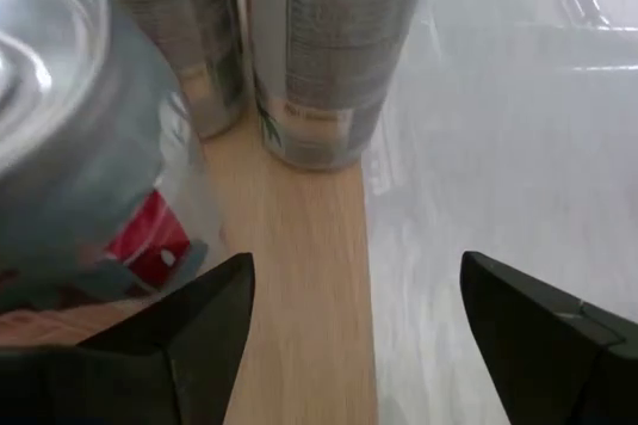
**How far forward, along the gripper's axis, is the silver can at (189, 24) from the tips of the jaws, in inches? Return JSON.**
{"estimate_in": 1.8}

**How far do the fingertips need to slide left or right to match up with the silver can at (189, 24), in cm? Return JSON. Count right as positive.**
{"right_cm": -5.4}

